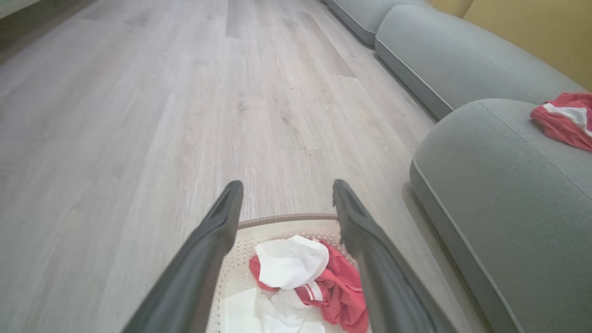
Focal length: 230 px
depth check: pixel (x=460, y=217) beyond the clothing @ (x=305, y=281)? Format: JSON
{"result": true}

Please report the distance between the lens and pixel (x=248, y=40). [cm] No need to be exact. Format: JSON
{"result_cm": 137}

How far from the basket @ (x=281, y=220) is pixel (x=323, y=41)? [cm] No need to be exact. Format: JSON
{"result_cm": 161}

From where this photo was taken, how far away is the basket @ (x=281, y=220)? [cm] No need to be exact. Format: JSON
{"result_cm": 41}

how much deeper in the frame is pixel (x=323, y=41) than pixel (x=531, y=209)
[cm] No need to be exact. Format: JSON
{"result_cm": 128}

So how far away from us is pixel (x=407, y=33) in this picture? [cm] No need to be exact. Format: JSON
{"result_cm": 130}

